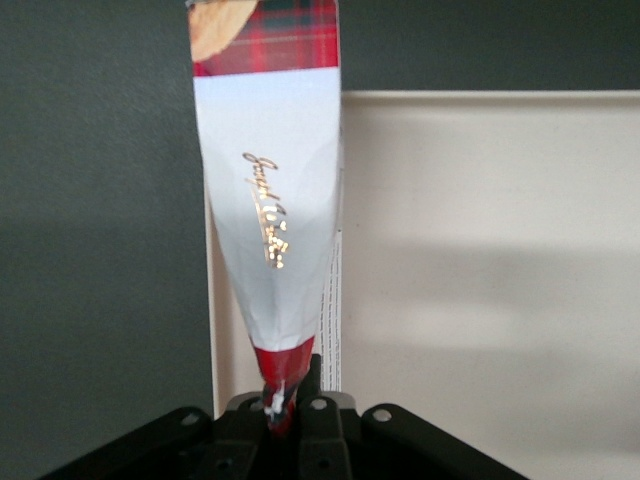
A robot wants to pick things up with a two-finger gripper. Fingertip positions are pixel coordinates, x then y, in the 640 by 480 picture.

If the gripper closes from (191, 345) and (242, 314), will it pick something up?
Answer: Yes

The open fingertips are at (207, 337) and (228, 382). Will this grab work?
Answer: No

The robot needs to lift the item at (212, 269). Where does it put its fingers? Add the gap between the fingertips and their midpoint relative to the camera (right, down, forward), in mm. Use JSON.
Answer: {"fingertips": [[195, 330], [238, 330]], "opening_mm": 25, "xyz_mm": [-60, 48, 220]}

